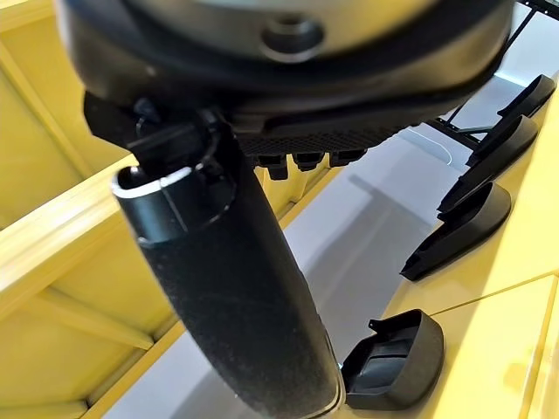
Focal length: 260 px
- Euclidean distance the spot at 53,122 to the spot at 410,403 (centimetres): 60
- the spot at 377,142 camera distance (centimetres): 7
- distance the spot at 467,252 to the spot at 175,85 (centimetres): 51
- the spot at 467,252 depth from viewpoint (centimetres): 43
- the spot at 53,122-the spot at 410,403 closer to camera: spot at 410,403
